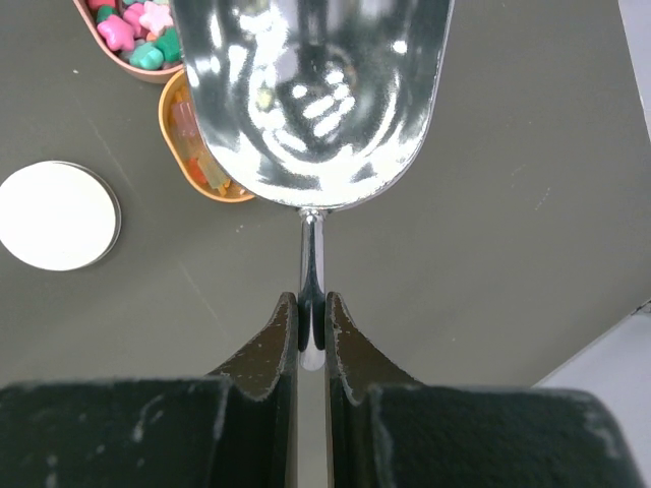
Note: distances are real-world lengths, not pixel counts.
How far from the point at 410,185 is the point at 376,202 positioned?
3.9 cm

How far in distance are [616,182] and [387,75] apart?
1.608 ft

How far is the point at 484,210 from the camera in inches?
16.48

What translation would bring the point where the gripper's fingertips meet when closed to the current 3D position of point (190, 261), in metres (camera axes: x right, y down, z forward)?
(-0.112, -0.008, 0.194)

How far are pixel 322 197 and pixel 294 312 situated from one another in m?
0.035

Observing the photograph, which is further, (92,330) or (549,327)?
(549,327)

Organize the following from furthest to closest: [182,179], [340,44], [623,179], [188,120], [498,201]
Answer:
[623,179]
[498,201]
[182,179]
[188,120]
[340,44]

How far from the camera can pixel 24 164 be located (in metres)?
0.296

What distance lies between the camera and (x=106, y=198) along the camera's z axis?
1.004ft

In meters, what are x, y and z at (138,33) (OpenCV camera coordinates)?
(-0.133, -0.153, 0.281)

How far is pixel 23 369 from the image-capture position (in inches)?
12.68

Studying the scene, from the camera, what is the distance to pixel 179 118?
0.992 ft

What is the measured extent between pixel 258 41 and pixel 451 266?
0.360 metres

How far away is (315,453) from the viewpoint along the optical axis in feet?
0.349

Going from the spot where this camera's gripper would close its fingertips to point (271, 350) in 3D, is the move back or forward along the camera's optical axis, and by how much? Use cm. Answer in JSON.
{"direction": "back", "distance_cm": 5.8}

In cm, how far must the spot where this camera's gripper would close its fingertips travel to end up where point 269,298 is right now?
22.7

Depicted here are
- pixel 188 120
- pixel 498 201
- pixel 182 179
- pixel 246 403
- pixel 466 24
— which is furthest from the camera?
pixel 498 201

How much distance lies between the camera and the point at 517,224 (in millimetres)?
434

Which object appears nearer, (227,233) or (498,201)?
(227,233)

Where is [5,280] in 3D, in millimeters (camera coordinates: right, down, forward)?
(-249, 25, 306)

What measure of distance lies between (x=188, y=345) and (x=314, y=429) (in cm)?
29.0

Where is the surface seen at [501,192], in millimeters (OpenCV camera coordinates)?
(187, -58, 421)

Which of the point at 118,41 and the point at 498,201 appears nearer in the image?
the point at 118,41

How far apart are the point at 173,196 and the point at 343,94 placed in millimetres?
262

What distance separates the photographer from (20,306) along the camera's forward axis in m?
0.313

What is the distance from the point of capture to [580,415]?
3.3cm

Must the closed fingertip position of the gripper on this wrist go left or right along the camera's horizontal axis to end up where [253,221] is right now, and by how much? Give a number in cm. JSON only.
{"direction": "left", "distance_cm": 5.9}
